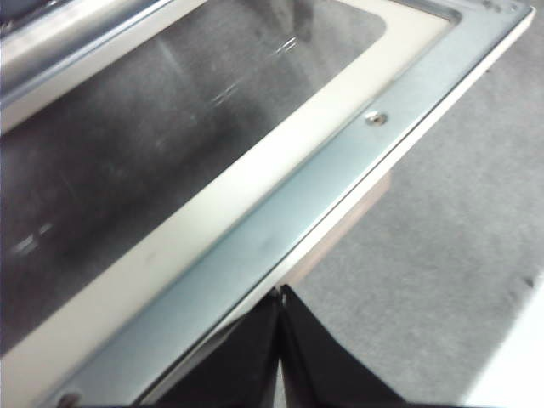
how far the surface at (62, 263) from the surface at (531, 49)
37.8 cm

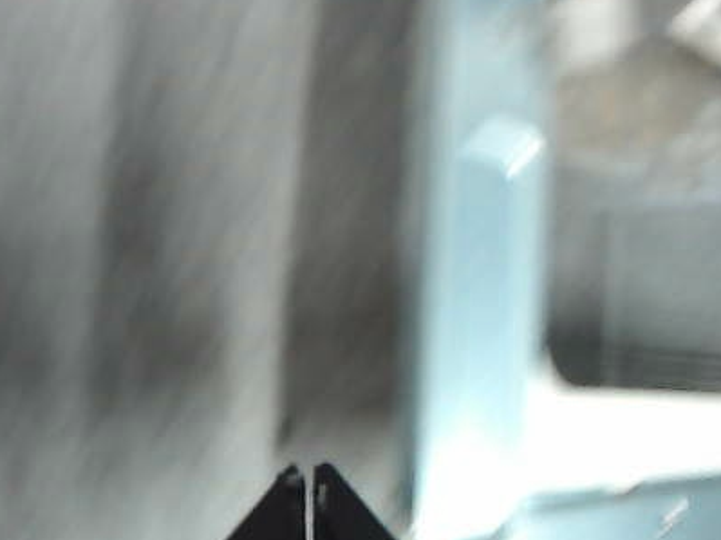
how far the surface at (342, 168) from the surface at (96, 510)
8.7 cm

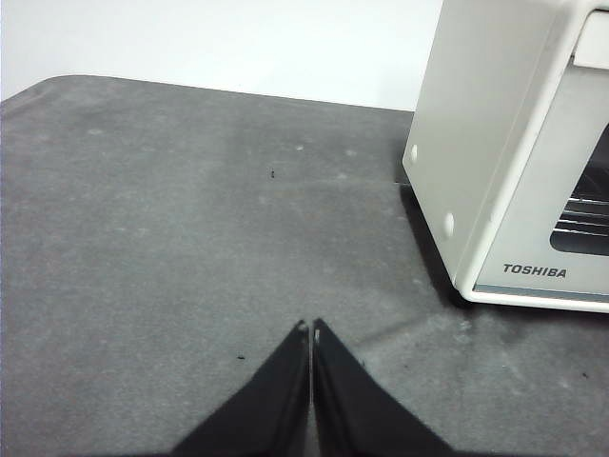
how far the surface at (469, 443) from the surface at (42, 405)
22.1 cm

